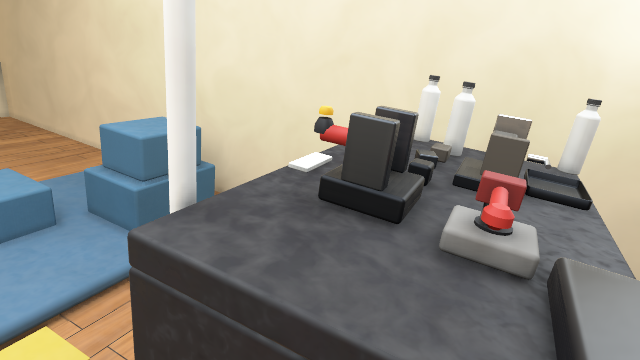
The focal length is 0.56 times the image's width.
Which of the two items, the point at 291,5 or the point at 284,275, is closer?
the point at 284,275

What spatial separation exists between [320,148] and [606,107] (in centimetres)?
125.9

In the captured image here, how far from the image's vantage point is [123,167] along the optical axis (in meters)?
1.753

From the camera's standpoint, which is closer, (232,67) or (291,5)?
(291,5)

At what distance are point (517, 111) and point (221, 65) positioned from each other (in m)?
1.607

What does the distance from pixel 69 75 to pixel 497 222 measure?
134.48 inches

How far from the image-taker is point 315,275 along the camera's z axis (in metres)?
0.457

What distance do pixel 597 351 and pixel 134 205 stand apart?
173.8 centimetres

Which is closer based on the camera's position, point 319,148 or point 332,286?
point 332,286

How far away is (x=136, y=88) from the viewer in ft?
8.465

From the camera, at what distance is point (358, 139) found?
61.0 cm

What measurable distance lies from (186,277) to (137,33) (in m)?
2.490

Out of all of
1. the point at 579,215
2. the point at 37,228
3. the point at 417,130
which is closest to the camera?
the point at 579,215

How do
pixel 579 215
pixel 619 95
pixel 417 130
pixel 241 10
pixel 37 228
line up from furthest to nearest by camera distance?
1. pixel 241 10
2. pixel 37 228
3. pixel 619 95
4. pixel 417 130
5. pixel 579 215

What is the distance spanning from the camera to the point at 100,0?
2.522 m

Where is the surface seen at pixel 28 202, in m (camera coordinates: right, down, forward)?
(-1.256, 0.097, 1.582)

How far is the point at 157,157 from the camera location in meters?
1.754

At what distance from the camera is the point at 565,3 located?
4.523ft

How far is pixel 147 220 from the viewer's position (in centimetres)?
175.1

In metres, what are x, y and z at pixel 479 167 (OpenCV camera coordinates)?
(0.401, -0.031, 0.923)

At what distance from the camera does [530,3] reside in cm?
142.8

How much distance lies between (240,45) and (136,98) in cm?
101.2

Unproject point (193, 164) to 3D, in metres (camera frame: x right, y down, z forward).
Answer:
(-0.205, -0.025, 0.595)
